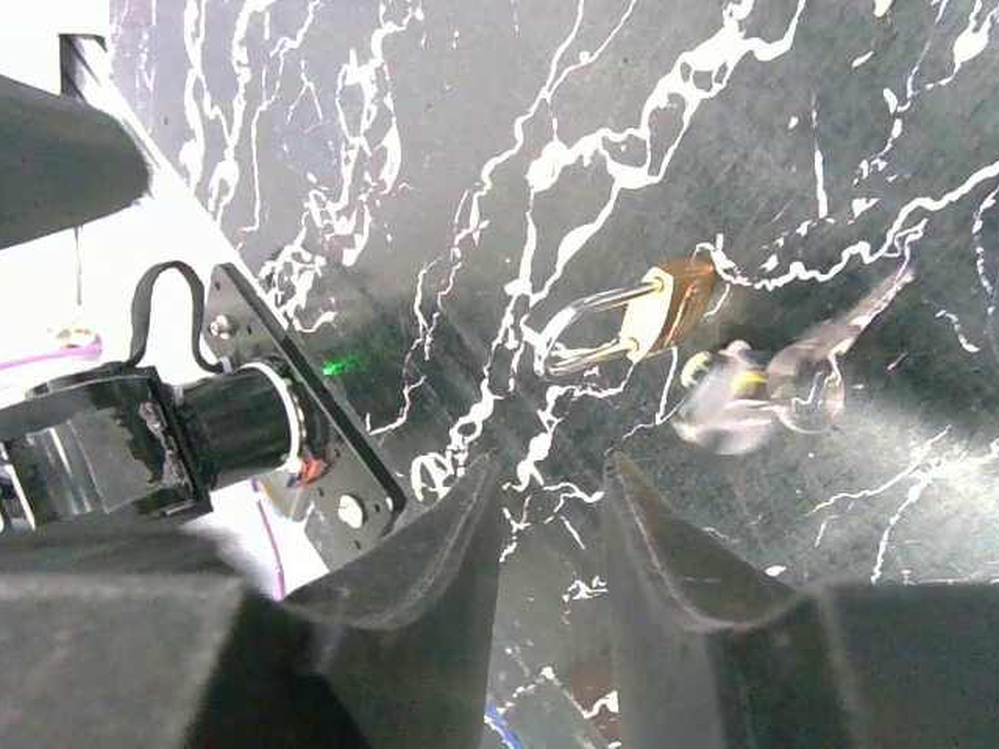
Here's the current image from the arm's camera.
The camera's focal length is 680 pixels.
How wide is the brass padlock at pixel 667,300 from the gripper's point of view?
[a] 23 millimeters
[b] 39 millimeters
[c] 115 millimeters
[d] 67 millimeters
a
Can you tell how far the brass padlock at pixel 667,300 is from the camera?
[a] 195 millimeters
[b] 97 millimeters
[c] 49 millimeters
a
